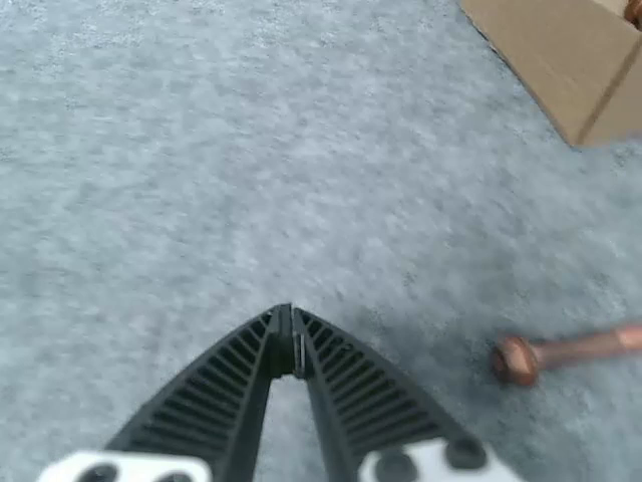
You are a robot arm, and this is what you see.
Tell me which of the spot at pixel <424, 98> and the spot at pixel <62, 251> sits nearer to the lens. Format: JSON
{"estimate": "spot at pixel <62, 251>"}
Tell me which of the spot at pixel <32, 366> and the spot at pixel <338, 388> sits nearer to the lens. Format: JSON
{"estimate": "spot at pixel <338, 388>"}
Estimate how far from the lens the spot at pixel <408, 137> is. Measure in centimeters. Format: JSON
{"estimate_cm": 23.3}
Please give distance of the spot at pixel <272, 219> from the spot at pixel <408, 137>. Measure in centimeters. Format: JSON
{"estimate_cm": 8.3}
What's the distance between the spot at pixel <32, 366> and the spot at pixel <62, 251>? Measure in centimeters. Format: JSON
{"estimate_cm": 5.3}
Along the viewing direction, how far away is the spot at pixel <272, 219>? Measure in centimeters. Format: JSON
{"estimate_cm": 21.2}
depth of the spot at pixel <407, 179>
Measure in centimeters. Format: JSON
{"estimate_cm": 22.0}
